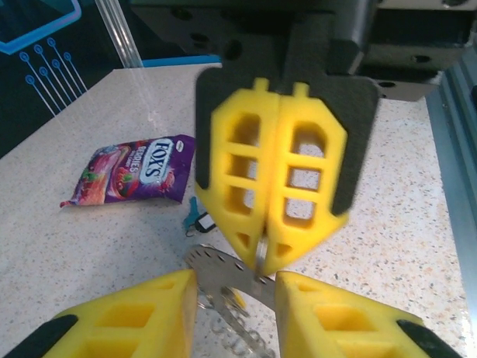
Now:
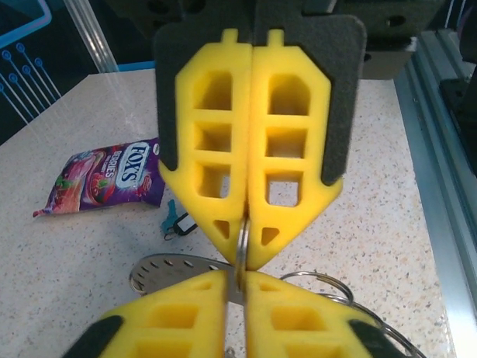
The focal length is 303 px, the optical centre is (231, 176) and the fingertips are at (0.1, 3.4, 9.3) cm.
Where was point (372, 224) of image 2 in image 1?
[396, 231]
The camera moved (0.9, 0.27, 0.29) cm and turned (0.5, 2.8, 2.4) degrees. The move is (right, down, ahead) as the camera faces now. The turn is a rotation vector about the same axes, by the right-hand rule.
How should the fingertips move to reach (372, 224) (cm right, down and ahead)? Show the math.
Match in image 1: (396, 231)
Lens distortion: small
Without the rotation = (396, 231) rotated by (-0.5, -2.8, -2.4) degrees = (380, 226)
Parallax in x = 380 - 372 = 8 px, too small to triangulate
Depth: about 29.3 cm
Right of the camera: about 13.8 cm
Down from the camera: about 4.6 cm
From the fingertips = (right, down, depth) - fingertips = (13.8, 4.6, 29.3) - (0.1, 3.4, 9.3) = (13.7, 1.2, 20.0) cm
Would closing now pinch that exact spot? no
